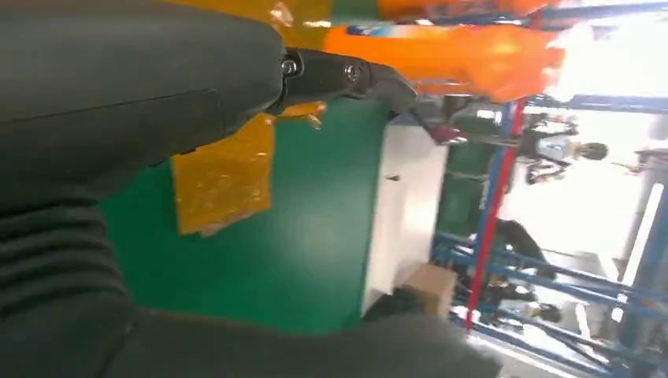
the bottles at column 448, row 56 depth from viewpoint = 358 millimetres.
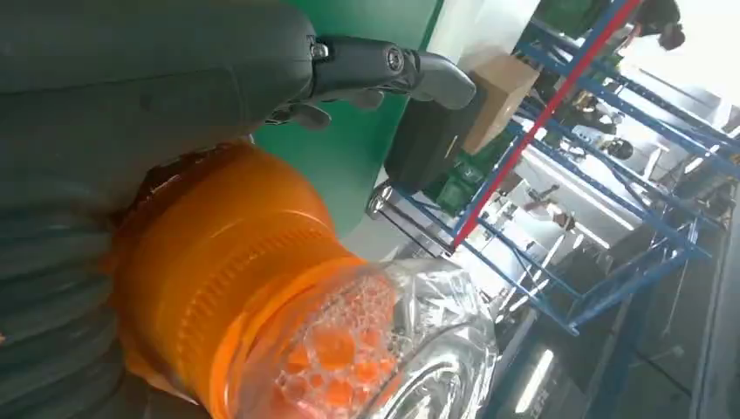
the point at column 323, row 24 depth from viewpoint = 415 millimetres.
